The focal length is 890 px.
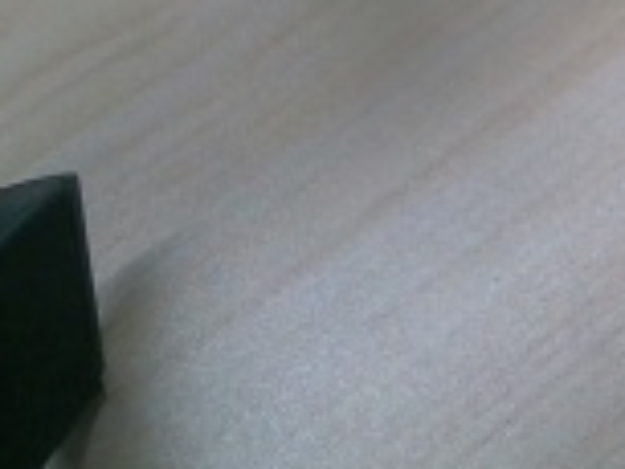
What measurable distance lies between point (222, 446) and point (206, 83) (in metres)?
0.055

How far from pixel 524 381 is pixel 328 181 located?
40 millimetres

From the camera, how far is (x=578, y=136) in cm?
13.1

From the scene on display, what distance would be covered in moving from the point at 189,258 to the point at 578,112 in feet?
0.203

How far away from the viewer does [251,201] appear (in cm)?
13.2

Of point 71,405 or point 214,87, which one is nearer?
point 71,405

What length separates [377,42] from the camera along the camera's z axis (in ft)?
0.458

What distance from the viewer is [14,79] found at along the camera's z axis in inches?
5.67

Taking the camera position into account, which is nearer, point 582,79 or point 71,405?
point 71,405

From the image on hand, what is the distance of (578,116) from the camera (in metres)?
0.132

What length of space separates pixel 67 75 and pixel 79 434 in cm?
6.2

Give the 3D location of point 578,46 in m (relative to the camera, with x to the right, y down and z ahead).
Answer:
(0.043, -0.030, 0.136)

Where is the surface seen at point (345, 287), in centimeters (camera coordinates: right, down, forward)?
(0.5, 0.7, 12.6)

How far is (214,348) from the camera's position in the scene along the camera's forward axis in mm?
125

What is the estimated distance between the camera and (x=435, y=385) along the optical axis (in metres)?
0.120

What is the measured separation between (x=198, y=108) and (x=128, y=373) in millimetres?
42

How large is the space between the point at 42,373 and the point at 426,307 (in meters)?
0.054

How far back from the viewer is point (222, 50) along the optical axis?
0.142 metres

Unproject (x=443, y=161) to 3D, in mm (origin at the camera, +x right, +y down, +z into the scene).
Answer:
(20, -11, 132)

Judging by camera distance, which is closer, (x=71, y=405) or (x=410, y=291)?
(x=71, y=405)

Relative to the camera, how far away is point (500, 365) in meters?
0.120
